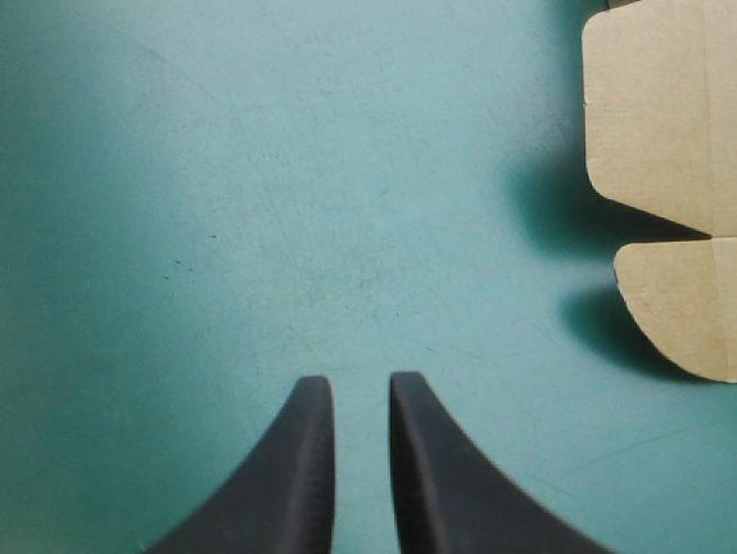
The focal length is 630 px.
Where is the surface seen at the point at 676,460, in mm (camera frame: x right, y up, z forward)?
(194, -116, 415)

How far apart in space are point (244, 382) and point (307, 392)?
12.10 inches

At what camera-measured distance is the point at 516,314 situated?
44.2 cm

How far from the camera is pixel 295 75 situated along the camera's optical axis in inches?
19.76

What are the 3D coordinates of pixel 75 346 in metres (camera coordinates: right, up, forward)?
(-0.185, -0.044, 0.402)

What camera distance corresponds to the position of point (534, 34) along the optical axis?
543mm

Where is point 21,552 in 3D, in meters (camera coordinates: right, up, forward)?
(-0.192, -0.152, 0.357)

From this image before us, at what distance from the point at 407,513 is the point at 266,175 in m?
0.392

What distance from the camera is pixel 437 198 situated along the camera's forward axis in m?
0.471

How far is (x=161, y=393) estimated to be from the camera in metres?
0.396

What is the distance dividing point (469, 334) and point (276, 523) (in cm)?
36.9

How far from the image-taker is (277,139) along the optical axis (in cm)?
47.7

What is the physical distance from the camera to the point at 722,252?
1.270ft

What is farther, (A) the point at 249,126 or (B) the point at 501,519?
(A) the point at 249,126

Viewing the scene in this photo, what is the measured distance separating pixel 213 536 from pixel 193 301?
366mm

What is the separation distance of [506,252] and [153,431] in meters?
0.265

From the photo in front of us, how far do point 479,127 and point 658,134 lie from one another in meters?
0.143

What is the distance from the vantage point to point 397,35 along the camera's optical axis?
528 mm

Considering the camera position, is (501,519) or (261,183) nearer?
(501,519)

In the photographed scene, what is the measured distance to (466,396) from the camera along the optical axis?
1.365 feet
